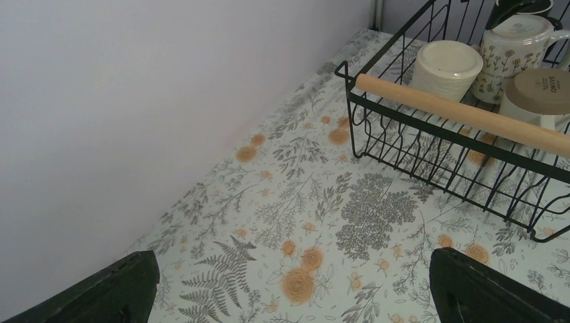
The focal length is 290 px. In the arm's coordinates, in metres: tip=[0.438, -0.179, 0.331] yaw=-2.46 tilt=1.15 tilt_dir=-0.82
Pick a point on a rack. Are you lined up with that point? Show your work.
Rack: pixel (505, 176)
Going straight down, the gripper lands: below the image
Gap right in the image ≈ 0.267 m
Gap up in the image ≈ 0.215 m
Image right, in the arm's axes = (cos(yaw), sin(yaw)) = (cos(-2.46), sin(-2.46)) = (-0.777, -0.630)
Image up, in the arm's axes = (-sin(yaw), cos(yaw)) = (0.630, -0.777)
Move = gap right * image right + gap up * image up = 0.267 * (-0.777, -0.630) + 0.215 * (0.630, -0.777) = (-0.072, -0.335) m
New position = tip + move = (0.438, -0.179) + (-0.072, -0.335) = (0.366, -0.514) m
Distance to move = sqrt((-0.072)^2 + (-0.335)^2) = 0.343 m
Lined up (within 0.02 m)? 0.343 >= 0.02, so no
